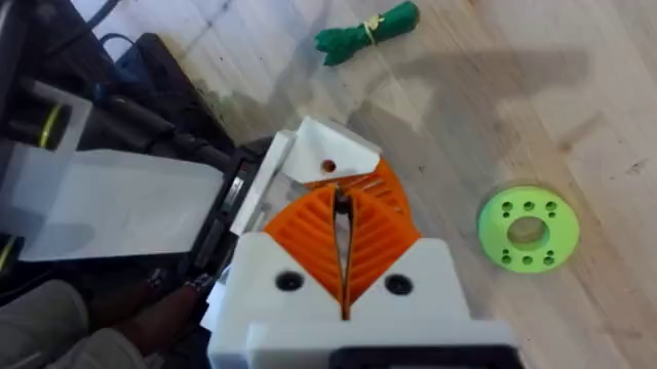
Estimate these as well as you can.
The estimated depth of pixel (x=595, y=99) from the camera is 0.35 meters.
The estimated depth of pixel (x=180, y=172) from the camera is 0.21 meters.
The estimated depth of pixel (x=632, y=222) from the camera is 0.36 meters.
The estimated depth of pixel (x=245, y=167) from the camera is 0.23 meters.
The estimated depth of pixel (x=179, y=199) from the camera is 0.22 meters.
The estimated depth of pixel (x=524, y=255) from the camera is 0.38 meters.
